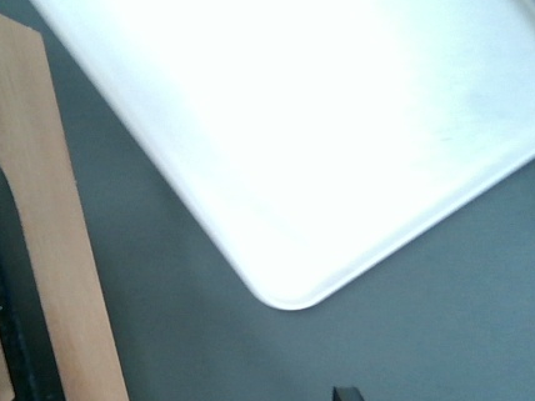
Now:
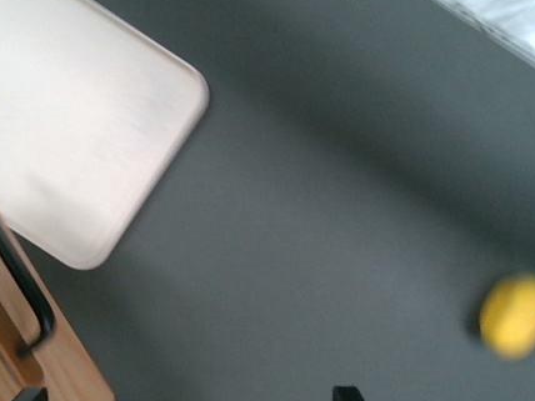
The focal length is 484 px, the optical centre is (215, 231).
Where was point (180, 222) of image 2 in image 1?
[443, 296]
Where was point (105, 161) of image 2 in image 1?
[366, 168]
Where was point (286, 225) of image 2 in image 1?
out of view
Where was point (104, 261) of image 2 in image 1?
[308, 307]
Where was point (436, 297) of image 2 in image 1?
out of view
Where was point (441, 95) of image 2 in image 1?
out of view
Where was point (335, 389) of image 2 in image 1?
on the gripper
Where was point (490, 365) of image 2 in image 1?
out of view
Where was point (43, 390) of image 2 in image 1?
on the gripper
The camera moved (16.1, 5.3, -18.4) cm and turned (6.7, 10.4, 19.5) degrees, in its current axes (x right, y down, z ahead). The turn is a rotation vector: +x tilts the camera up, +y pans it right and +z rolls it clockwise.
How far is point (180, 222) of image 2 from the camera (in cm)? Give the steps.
Match in image 1: (443, 296)
Lens distortion: small
Without the rotation = (443, 296) rotated by (-6.7, -10.4, -19.5) degrees = (364, 285)
Parallax in x = 364 - 180 = 184 px
Pixels from centre = 364 - 215 = 149 px
Depth = (focal length * move right - pixels from centre * move ahead) / parallax = (484 * 16.1 - 149 * (-18.4)) / 184 = (7792.4 - (-2741.6)) / 184 = 10534 / 184 = 57.2 cm
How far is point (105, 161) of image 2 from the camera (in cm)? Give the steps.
Match in image 1: (366, 168)
Lens distortion: small
Without the rotation = (366, 168) rotated by (-6.7, -10.4, -19.5) degrees = (255, 195)
Parallax in x = 255 - 105 = 150 px
Pixels from centre = 255 - 215 = 40 px
Depth = (focal length * move right - pixels from centre * move ahead) / parallax = (484 * 16.1 - 40 * (-18.4)) / 150 = (7792.4 - (-736)) / 150 = 8528.4 / 150 = 56.9 cm
